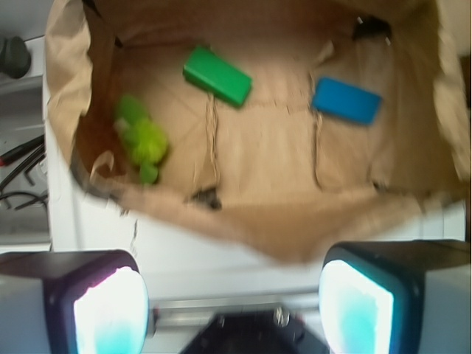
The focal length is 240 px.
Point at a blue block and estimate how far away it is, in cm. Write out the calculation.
Position in the image: (338, 99)
Endpoints: (315, 91), (376, 111)
Size in pixels = √((376 - 315)² + (111 - 91)²) = 64 px
Physical size ≈ 6.5 cm
Depth = focal length · physical size / size in pixels = 240 · 6.5 / 64 = 24.4 cm
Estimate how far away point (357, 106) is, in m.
0.235
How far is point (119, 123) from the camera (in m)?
0.222
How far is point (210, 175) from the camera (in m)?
0.241
